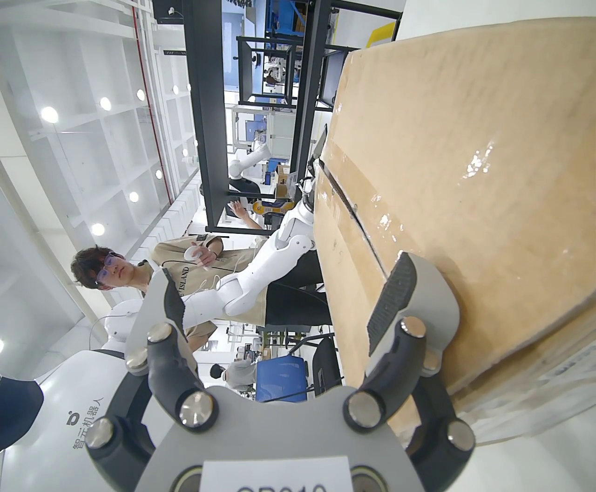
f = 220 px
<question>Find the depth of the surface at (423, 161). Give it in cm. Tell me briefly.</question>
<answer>Roughly 10 centimeters from the viewpoint.</answer>
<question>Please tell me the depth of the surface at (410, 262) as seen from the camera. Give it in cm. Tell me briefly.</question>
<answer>9 centimeters, roughly.</answer>
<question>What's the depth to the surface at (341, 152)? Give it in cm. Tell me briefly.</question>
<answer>22 centimeters or so.</answer>
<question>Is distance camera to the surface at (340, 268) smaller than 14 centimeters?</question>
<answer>no</answer>
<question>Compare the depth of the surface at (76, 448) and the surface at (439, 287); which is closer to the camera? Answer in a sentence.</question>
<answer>It looks like the surface at (439, 287) is nearer.</answer>
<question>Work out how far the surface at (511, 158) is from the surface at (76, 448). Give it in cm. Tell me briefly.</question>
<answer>About 55 centimeters apart.</answer>
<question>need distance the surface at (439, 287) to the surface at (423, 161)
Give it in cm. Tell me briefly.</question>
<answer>6 centimeters</answer>
